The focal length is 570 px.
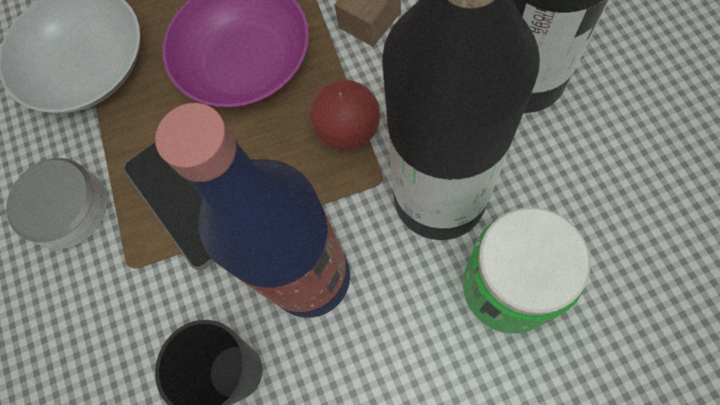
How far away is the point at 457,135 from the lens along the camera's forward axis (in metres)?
0.31

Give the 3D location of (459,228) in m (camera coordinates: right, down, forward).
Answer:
(0.087, 0.023, 0.495)

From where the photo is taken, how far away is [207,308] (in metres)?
0.52

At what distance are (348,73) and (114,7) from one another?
0.870 feet

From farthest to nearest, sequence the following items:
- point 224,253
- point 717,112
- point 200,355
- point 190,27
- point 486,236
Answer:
1. point 190,27
2. point 717,112
3. point 200,355
4. point 486,236
5. point 224,253

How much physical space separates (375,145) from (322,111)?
74mm

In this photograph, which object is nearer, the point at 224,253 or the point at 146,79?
the point at 224,253

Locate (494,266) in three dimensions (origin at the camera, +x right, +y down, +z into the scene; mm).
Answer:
(95, 45, 400)

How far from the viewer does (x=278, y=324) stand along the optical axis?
0.51 metres

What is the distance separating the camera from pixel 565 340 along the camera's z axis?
487 mm

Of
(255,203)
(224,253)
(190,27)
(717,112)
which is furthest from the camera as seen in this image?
(190,27)

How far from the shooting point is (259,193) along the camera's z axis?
29.4cm

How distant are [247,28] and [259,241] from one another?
371 mm

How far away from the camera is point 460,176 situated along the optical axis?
1.222 feet

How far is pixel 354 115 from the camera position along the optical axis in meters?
0.51

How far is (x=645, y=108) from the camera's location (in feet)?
1.80

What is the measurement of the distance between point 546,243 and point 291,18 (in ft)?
1.17

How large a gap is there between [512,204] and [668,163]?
0.15 m

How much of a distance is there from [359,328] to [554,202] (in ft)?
0.70

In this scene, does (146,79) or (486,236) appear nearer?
(486,236)

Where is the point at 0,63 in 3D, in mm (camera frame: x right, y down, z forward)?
(-372, -144, 585)

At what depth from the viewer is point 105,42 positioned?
2.039 ft

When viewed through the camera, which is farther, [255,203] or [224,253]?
[224,253]
